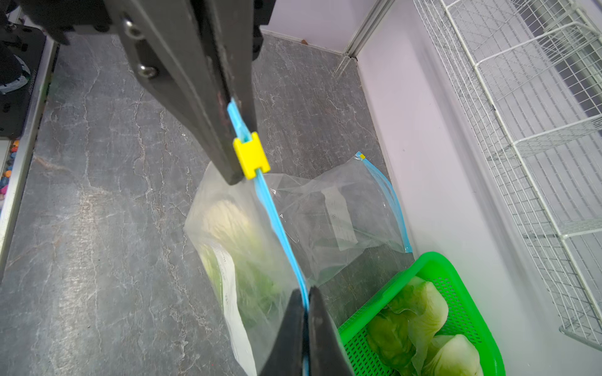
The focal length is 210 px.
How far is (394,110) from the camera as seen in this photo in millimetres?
617

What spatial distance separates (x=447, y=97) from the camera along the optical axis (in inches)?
19.30

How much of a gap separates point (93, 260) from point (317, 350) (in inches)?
15.05

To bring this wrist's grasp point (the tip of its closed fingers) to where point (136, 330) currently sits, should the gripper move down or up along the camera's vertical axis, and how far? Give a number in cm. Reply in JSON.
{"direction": "down", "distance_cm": 13.9}

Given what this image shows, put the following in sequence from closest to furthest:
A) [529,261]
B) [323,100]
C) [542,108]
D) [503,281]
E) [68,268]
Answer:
[68,268], [542,108], [529,261], [503,281], [323,100]

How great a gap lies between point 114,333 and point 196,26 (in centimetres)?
38.3

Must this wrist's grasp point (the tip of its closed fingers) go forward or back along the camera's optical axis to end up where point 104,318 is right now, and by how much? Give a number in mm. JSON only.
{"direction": "forward", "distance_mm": 186}

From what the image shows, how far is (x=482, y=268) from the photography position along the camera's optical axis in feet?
1.404

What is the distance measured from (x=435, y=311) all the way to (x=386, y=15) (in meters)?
0.741

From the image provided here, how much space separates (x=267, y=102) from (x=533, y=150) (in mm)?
511

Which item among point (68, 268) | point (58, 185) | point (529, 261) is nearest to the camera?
point (68, 268)

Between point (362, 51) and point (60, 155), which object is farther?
point (362, 51)

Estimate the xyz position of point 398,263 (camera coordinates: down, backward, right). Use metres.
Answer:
(0.183, -0.508, 0.230)

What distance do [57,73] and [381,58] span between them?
0.753 m

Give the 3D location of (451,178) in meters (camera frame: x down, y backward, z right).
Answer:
(-0.009, -0.480, 0.339)

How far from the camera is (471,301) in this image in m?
0.410

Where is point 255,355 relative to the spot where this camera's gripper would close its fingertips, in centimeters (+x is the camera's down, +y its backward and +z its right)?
(19.0, -21.9, -7.1)

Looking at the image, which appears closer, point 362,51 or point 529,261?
point 529,261

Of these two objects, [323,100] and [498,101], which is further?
[323,100]

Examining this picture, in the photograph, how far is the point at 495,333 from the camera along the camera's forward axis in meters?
0.410

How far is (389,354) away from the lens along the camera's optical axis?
0.359 m

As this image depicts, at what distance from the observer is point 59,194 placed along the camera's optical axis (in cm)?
30.5

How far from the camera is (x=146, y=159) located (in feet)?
1.201

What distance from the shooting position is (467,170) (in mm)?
453

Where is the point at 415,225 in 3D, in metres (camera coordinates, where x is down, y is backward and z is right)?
(0.104, -0.557, 0.298)

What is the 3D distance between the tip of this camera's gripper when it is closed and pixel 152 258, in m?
0.329

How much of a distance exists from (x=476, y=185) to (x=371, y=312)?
333 millimetres
